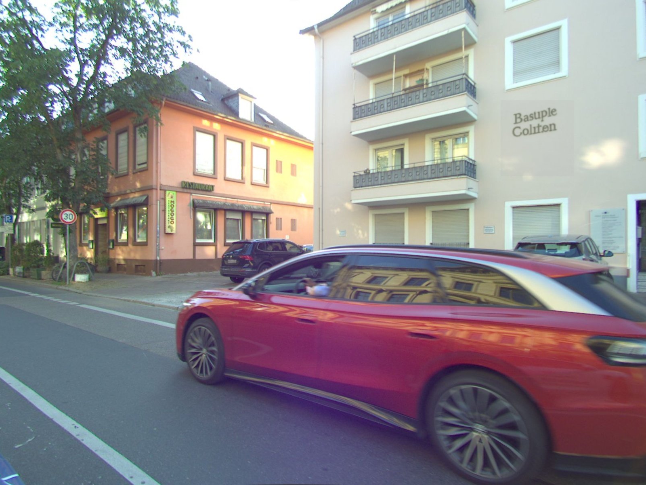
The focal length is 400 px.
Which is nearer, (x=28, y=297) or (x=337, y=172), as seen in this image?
(x=28, y=297)

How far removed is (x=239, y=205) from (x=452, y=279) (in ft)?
67.7

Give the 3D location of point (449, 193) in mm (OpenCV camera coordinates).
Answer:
(4171, -1588, 13673)

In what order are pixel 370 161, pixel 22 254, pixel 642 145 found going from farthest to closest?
1. pixel 22 254
2. pixel 370 161
3. pixel 642 145

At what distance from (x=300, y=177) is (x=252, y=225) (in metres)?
5.49

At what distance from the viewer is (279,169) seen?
25.7 metres

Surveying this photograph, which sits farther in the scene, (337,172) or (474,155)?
(337,172)

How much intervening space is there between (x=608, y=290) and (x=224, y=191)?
829 inches

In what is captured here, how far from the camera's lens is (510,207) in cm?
1367

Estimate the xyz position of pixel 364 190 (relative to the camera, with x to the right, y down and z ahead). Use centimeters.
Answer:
(158, -194, 1568)

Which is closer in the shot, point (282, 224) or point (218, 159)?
point (218, 159)

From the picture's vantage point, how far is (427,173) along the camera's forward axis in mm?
14198

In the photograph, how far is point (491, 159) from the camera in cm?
1402

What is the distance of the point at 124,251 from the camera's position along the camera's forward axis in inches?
800

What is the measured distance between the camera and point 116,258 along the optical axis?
2081 cm

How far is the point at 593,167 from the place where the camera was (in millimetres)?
12325

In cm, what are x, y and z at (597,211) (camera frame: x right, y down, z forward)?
(796, -88, 1226)

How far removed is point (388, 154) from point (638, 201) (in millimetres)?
8106

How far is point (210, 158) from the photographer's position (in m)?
21.4

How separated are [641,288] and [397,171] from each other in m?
12.9

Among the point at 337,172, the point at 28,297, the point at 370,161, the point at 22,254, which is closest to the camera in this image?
the point at 28,297

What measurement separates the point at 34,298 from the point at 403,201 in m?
13.0

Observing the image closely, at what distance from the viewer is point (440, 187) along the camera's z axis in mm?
13835
